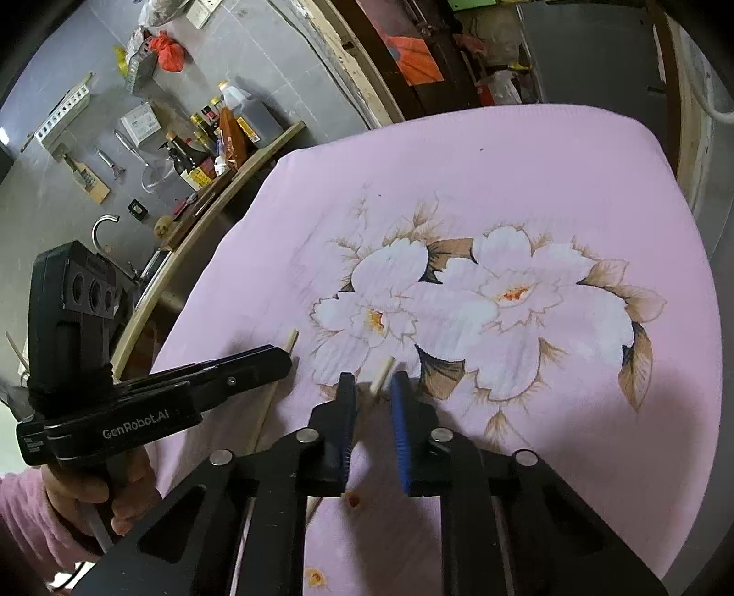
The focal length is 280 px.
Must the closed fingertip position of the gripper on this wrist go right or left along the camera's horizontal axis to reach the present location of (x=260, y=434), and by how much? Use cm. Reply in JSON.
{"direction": "left", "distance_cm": 6.4}

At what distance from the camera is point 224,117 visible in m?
0.570

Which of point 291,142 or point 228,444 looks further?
point 291,142

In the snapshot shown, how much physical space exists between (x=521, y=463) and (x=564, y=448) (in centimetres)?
2.9

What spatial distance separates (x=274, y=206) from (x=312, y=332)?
211mm

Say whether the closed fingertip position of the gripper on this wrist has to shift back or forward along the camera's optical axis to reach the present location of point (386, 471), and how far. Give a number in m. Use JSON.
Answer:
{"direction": "back", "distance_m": 0.029}

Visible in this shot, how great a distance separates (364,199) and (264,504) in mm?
221

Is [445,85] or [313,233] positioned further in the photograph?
[445,85]

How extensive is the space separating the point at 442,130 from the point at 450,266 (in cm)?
16.5

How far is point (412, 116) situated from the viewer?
1.966ft

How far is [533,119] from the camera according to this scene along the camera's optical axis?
166mm

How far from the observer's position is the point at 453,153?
0.197 meters

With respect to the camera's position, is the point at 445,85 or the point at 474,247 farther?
the point at 445,85

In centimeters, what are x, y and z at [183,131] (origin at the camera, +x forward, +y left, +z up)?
(75.1, 71.8, 69.2)

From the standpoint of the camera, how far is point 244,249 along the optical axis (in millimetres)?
291

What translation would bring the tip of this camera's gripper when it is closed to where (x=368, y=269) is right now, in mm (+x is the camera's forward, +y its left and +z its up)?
(46, 1, 61)

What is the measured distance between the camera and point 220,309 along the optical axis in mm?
248

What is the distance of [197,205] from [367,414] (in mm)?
667

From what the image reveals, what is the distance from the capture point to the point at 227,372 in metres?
0.133

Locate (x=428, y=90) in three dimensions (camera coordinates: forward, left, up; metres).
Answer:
(1.019, -0.284, 1.044)

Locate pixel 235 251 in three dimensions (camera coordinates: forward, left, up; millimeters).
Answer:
(302, 158, 69)

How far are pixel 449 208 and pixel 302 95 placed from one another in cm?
65.8

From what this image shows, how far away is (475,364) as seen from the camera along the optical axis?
110 mm

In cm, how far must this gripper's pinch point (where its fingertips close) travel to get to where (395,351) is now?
2.1

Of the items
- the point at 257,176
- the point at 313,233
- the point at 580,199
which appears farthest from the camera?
the point at 257,176

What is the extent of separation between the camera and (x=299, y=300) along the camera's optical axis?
0.631ft

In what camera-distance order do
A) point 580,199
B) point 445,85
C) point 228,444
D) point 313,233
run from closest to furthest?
point 580,199
point 228,444
point 313,233
point 445,85
